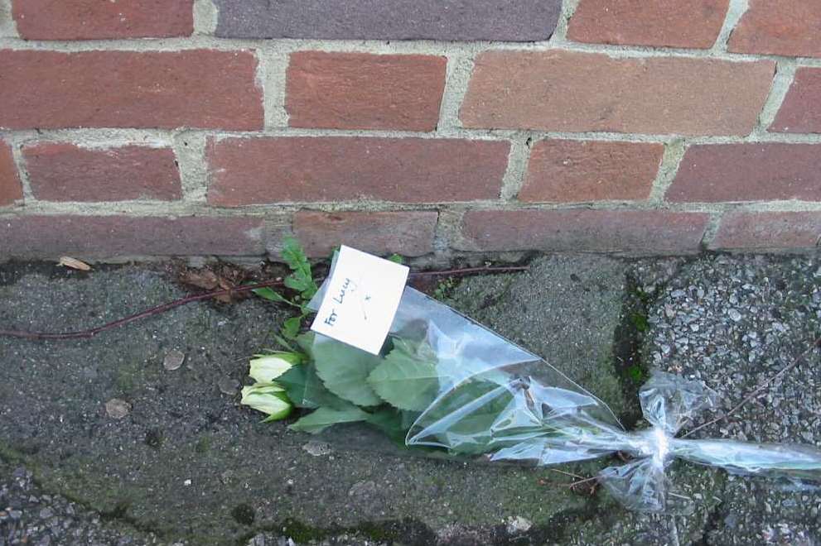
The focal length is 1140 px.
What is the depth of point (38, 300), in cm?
81.7
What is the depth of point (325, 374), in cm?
76.2
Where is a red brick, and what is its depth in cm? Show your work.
Pixel: (615, 94)
Edges: (469, 92), (765, 97)
Apparent span = √((765 - 469)² + (97 - 92)²) = 296 px
Real span ≈ 20.5 cm
Distance from the camera = focal length × real span / apparent span = 1140 × 20.5 / 296 = 79.0 cm
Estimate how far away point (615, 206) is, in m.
0.866
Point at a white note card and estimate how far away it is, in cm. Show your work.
Pixel: (360, 299)
Edges: (345, 342), (376, 256)
Apparent span = √((376 - 345)² + (342 - 256)²) = 91 px
Real span ≈ 6.2 cm
Distance from the camera = focal length × real span / apparent span = 1140 × 6.2 / 91 = 77.7 cm
